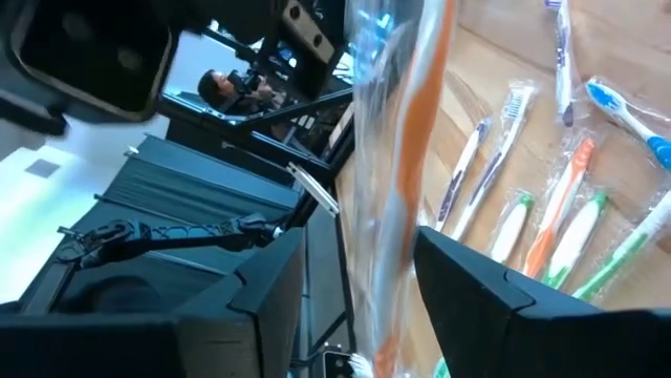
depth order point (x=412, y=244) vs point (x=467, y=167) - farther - Point (x=467, y=167)
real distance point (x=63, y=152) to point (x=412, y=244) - 3.96 meters
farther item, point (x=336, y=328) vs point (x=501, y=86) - Point (x=336, y=328)
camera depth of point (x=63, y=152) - 3.14 meters
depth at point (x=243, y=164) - 3.57 meters
